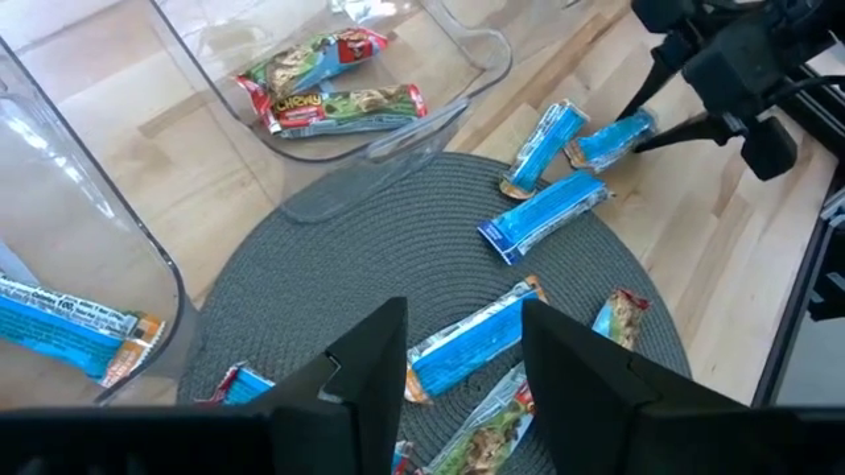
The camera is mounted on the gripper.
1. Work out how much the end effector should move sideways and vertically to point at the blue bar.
right by 1.8 centimetres and down by 11.0 centimetres
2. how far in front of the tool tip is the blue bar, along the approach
15.2 centimetres
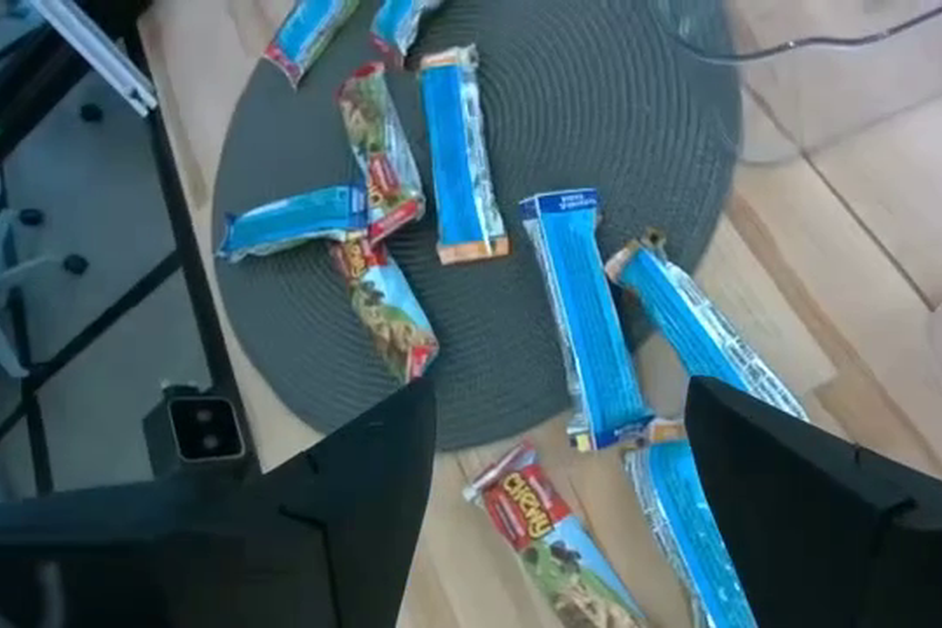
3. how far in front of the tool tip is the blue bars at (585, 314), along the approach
16.4 centimetres
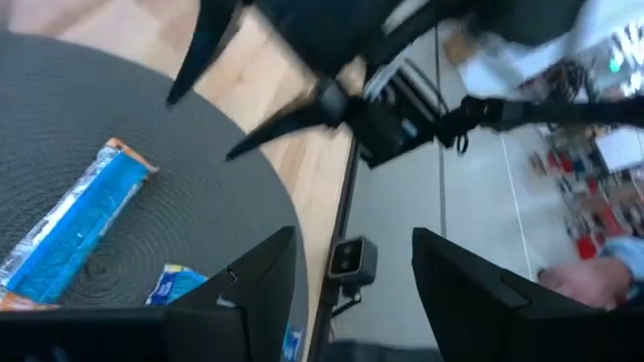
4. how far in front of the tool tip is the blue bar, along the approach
9.0 centimetres
